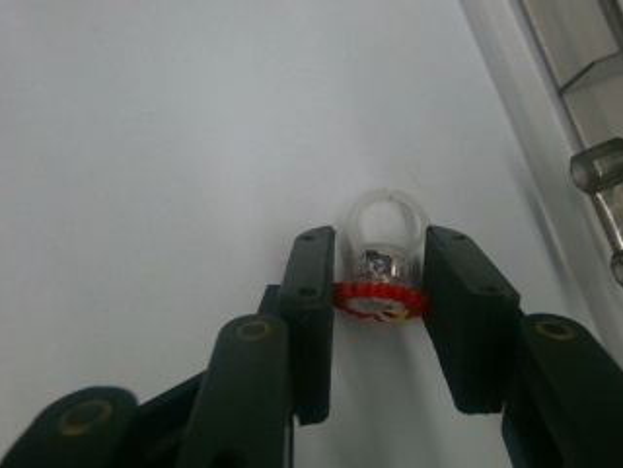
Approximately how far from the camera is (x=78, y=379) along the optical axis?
0.116 metres

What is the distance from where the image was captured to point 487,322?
0.219 ft

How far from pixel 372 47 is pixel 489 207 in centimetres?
5.5

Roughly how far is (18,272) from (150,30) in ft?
0.252

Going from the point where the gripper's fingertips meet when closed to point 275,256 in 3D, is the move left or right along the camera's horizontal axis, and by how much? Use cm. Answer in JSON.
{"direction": "left", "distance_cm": 2.5}

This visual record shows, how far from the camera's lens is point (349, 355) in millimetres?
111

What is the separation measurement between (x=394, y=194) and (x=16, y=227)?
0.104 meters

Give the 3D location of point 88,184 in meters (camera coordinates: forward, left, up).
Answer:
(0.120, 0.061, 0.014)

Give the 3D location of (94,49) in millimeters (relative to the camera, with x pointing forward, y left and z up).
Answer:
(124, 62, 53)

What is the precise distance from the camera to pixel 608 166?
3.60 inches

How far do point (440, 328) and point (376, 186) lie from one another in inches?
1.85

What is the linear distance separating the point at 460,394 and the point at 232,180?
3.08 inches

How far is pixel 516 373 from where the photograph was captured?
64 millimetres

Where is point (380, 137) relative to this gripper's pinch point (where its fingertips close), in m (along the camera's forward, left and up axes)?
(0.004, -0.004, 0.033)

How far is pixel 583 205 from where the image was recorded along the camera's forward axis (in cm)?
11.0

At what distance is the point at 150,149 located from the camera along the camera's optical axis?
0.120 m

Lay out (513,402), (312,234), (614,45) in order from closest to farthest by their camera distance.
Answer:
(513,402), (312,234), (614,45)

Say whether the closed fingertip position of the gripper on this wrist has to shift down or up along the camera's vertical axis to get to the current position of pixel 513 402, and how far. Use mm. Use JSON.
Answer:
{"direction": "down", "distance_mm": 20}

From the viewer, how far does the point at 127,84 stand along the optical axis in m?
0.122

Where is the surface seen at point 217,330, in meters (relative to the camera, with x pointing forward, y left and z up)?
(0.114, 0.025, -0.026)

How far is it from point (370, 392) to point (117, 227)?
8.1 cm

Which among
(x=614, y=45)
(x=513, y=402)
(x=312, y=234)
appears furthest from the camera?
(x=614, y=45)

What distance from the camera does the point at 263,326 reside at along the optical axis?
6.5 centimetres

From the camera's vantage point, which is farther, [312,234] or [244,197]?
[244,197]

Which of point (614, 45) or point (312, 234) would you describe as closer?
point (312, 234)

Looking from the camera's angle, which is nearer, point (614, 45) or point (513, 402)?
point (513, 402)

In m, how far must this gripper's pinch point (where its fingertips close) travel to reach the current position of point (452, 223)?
0.025
